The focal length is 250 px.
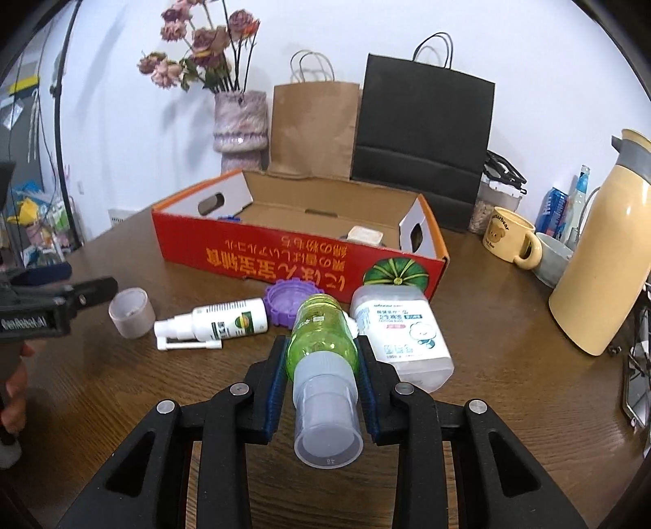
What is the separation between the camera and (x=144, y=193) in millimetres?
769

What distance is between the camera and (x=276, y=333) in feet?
0.68

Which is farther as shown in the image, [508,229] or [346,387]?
[508,229]

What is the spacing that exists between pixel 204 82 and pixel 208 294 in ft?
1.66

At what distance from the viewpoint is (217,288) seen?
0.25 metres

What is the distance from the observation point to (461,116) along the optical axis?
0.33 m

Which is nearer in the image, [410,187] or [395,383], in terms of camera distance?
[395,383]

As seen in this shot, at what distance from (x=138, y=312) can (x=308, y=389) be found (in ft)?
0.60

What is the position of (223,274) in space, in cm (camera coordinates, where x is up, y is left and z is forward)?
(0.2, 11.1, 26.7)

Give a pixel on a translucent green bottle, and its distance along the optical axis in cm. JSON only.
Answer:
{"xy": [320, 331], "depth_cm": 10.4}

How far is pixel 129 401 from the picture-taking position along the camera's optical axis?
0.423 ft

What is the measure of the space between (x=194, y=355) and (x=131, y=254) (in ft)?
0.77

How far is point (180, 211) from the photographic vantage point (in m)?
0.29

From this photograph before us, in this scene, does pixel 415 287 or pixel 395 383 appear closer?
pixel 395 383

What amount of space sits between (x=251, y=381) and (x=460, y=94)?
51.5cm

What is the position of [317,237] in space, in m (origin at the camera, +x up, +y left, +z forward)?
(0.033, 0.003, 0.208)

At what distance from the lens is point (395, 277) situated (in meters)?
0.21

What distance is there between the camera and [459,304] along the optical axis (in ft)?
0.85
